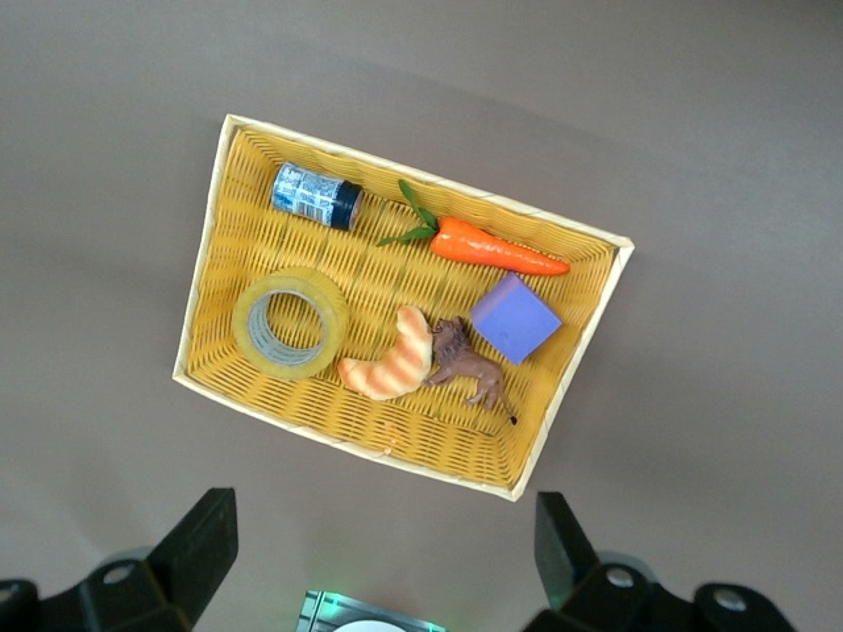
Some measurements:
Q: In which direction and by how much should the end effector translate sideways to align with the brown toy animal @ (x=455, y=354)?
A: 0.046 m to the right
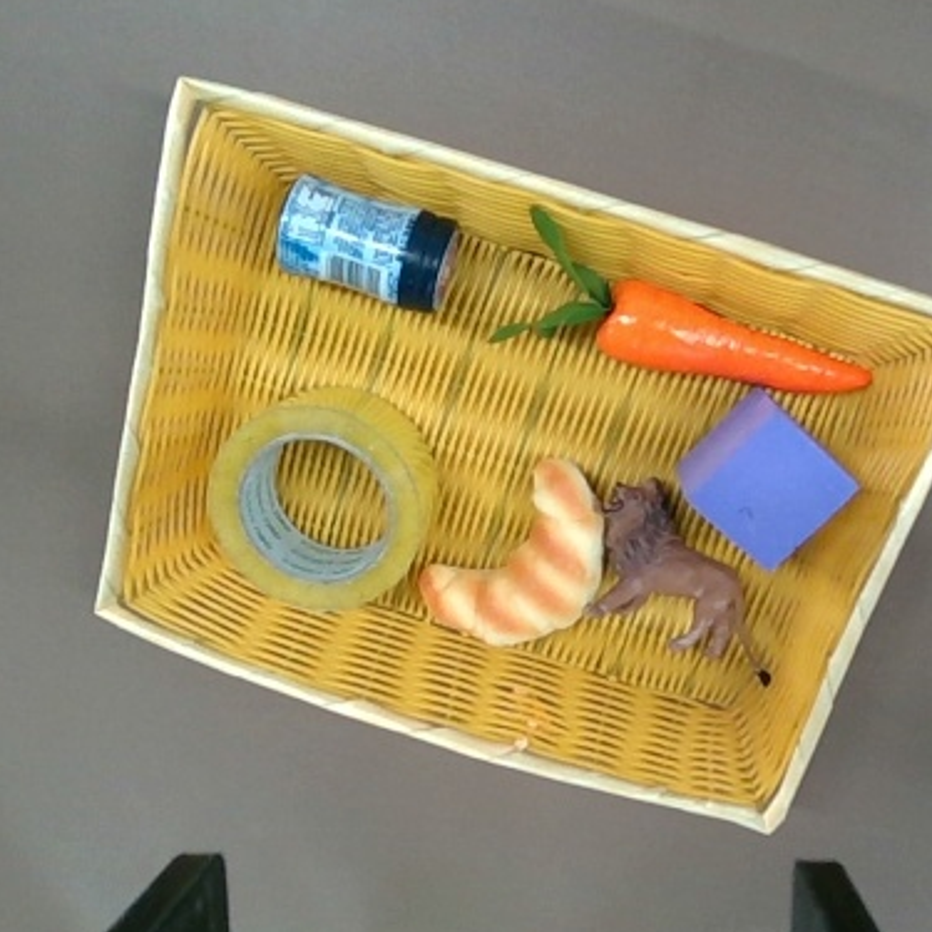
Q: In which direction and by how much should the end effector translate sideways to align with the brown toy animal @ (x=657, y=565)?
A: 0.054 m to the right
